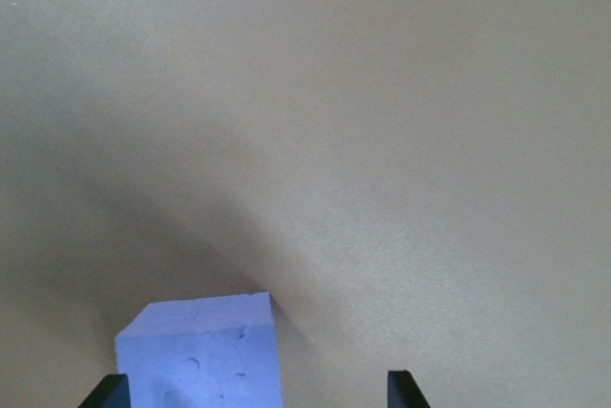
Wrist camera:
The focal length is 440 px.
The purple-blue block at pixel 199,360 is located 1 in from the end effector's fingertips.
